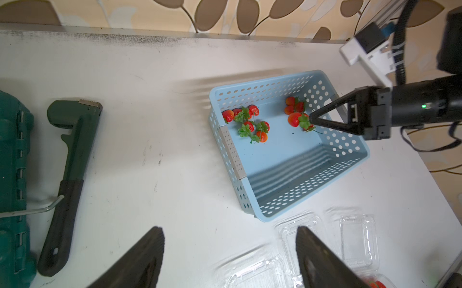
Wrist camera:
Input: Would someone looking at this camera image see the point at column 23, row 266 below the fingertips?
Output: yes
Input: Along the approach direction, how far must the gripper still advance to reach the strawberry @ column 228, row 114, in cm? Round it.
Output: roughly 26 cm
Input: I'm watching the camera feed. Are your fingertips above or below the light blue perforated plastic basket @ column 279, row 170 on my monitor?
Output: below
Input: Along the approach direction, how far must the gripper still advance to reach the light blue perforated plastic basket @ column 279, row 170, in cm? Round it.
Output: roughly 22 cm
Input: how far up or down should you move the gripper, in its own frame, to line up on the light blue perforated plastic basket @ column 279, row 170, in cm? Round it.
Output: down 12 cm
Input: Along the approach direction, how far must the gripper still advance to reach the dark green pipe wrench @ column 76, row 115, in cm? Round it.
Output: roughly 18 cm
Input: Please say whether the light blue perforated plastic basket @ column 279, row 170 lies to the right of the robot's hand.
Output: yes
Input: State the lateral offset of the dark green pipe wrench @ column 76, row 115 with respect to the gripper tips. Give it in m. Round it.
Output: left 0.24 m
